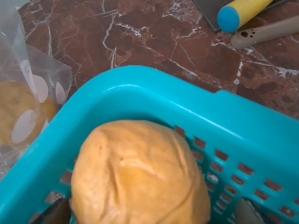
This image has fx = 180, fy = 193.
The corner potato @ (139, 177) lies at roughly 7.1 centimeters from the camera.
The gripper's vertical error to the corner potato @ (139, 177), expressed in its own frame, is 3.2 centimeters up.
